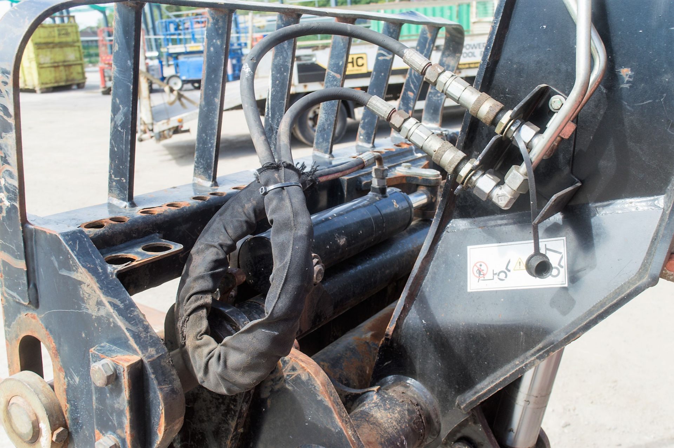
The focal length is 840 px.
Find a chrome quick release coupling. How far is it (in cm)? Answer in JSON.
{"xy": [420, 135], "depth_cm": 129.5}
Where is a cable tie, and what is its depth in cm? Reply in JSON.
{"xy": [278, 185], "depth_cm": 119.5}
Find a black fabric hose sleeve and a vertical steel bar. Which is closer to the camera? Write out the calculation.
Black fabric hose sleeve: pixel (281, 297), depth: about 113.2 cm
Vertical steel bar: pixel (212, 95), depth: about 163.2 cm
Comparison: 113.2 < 163.2
Closer: black fabric hose sleeve
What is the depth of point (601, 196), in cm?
119.9
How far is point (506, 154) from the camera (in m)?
1.259
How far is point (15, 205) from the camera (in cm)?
124.6
